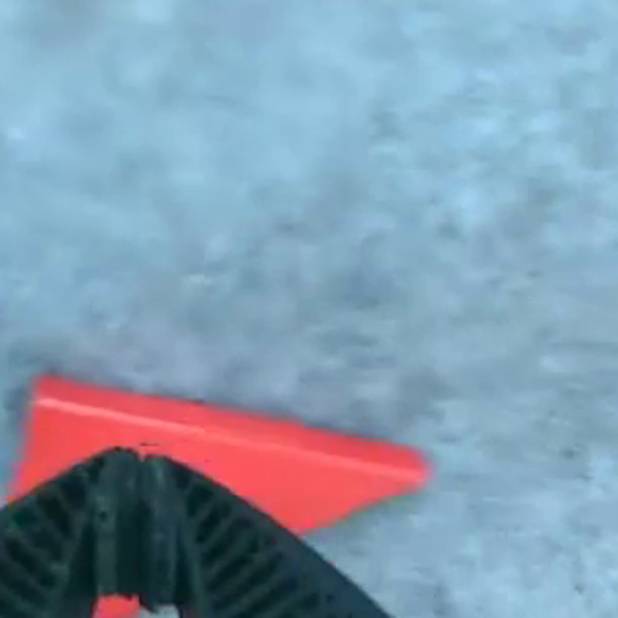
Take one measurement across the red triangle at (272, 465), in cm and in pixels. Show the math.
True size ≈ 6.8 cm
Edges: (26, 436), (422, 484)
Apparent size = √((422 − 26)² + (484 − 436)²) = 399 px
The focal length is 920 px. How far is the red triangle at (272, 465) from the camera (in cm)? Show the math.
Distance from the camera = focal length × true size ÷ apparent size = 920 × 6.8 ÷ 399 = 15.7 cm
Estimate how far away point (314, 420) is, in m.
0.162
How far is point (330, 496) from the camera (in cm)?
15.8
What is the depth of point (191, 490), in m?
0.114
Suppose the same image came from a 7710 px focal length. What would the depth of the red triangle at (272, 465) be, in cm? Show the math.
Distance from the camera = focal length × true size ÷ apparent size = 7710 × 6.8 ÷ 399 = 131.4 cm
